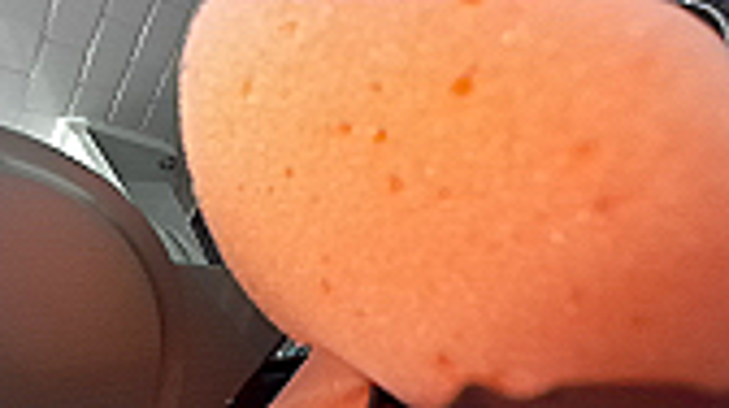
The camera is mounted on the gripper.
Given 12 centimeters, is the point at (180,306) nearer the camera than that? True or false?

False

